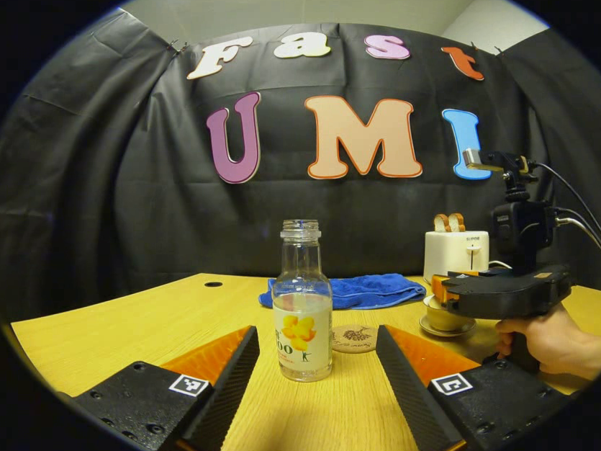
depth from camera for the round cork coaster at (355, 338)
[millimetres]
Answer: It's roughly 288 millimetres from the lens.
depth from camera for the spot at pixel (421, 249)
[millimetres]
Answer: It's roughly 618 millimetres from the lens.
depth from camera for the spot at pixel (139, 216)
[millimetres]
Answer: It's roughly 708 millimetres from the lens.
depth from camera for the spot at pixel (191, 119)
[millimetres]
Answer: It's roughly 699 millimetres from the lens.
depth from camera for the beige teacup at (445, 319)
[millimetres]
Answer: It's roughly 247 millimetres from the lens.
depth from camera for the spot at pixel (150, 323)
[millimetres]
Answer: It's roughly 320 millimetres from the lens.
